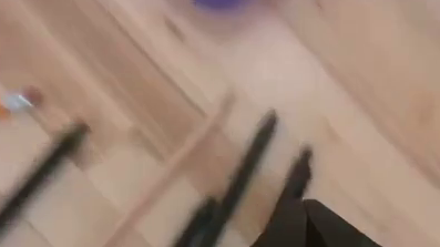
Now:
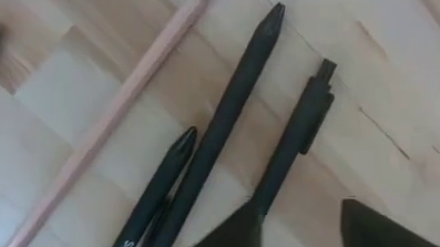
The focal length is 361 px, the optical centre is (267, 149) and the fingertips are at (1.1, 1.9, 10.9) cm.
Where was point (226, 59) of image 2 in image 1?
[237, 148]
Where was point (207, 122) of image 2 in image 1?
[222, 192]
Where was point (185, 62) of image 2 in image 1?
[209, 151]
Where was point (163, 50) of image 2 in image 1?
[193, 143]
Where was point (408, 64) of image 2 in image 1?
[361, 150]
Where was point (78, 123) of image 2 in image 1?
[127, 194]
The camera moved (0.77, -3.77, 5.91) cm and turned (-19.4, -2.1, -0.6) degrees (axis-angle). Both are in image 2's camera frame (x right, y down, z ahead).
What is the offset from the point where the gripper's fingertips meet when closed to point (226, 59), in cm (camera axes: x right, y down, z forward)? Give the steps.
Match in image 1: (237, 148)
Lens distortion: small
Corrected for the turn = (237, 148) rotated by (19.4, 2.1, 0.6) degrees = (250, 21)
Disparity in y = 21 - 59 = -38 px
Pixels from centre = 21 - 149 = -128 px
Depth = (focal length * move down - pixels from centre * move ahead) / disparity = (361 * (-3.77) - (-128) * 5.91) / (-38) = (-1360.97 - (-756.48)) / (-38) = -604.49 / (-38) = 15.9 cm
Right of the camera = (x - centre x) * depth / focal length = (226 - 267) * 15.9 / 361 = -1.8 cm
Down from the camera = (y - centre y) * depth / focal length = (59 - 149) * 15.9 / 361 = -4.0 cm
From the fingertips = (right, down, depth) - fingertips = (-1.8, -4.0, 15.9) - (1.1, 1.9, 10.9) = (-2.9, -5.9, 5.0) cm
Between the fingers? no
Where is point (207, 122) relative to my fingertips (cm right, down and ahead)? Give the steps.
Match in image 1: (222, 192)
Lens distortion: small
Corrected for the turn = (222, 192) rotated by (19.4, 2.1, 0.6) degrees = (235, 68)
Disparity in y = 68 - 122 = -54 px
Pixels from centre = 68 - 149 = -81 px
Depth = (focal length * move down - pixels from centre * move ahead) / disparity = (361 * (-3.77) - (-81) * 5.91) / (-54) = (-1360.97 - (-478.71)) / (-54) = -882.26 / (-54) = 16.3 cm
Right of the camera = (x - centre x) * depth / focal length = (207 - 267) * 16.3 / 361 = -2.7 cm
Down from the camera = (y - centre y) * depth / focal length = (122 - 149) * 16.3 / 361 = -1.2 cm
From the fingertips = (right, down, depth) - fingertips = (-2.7, -1.2, 16.3) - (1.1, 1.9, 10.9) = (-3.8, -3.1, 5.4) cm
Between the fingers? no
